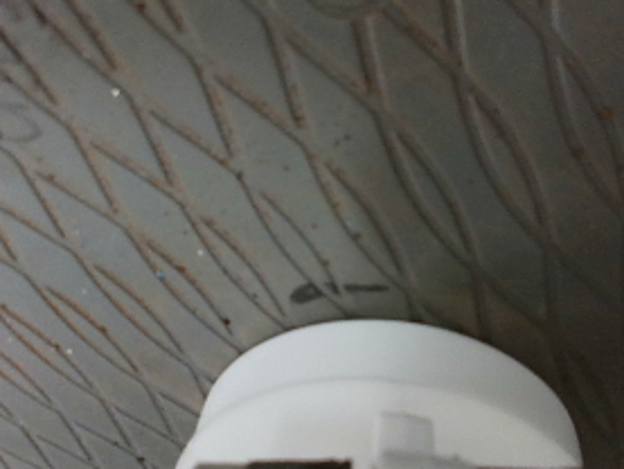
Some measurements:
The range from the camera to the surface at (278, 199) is 9 cm.
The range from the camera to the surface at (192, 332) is 11 cm.
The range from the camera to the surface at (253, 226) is 9 cm.
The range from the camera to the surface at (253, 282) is 10 cm.
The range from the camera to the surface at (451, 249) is 9 cm.
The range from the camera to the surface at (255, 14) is 7 cm.
